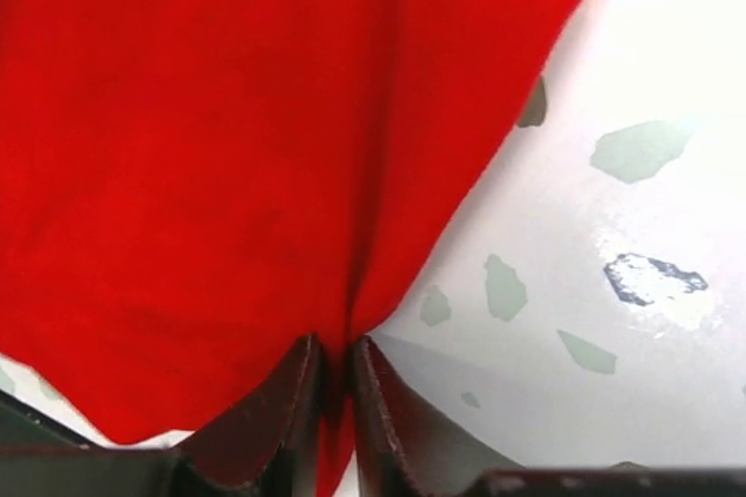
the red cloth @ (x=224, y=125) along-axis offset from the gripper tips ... 31 mm
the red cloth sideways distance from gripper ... Left: 25 mm
